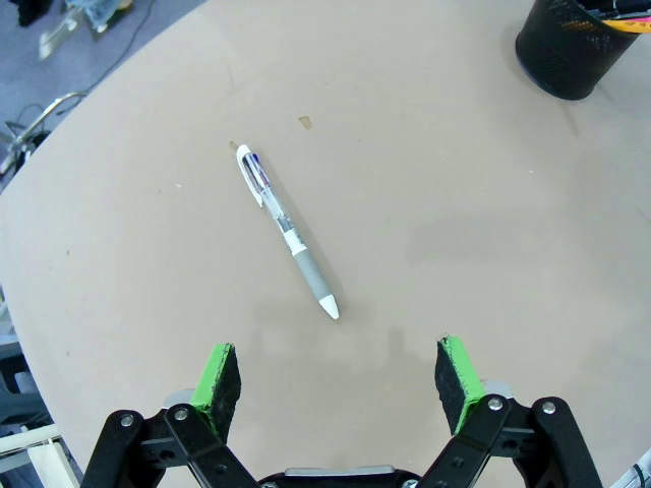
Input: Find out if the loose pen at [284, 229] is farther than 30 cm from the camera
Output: No.
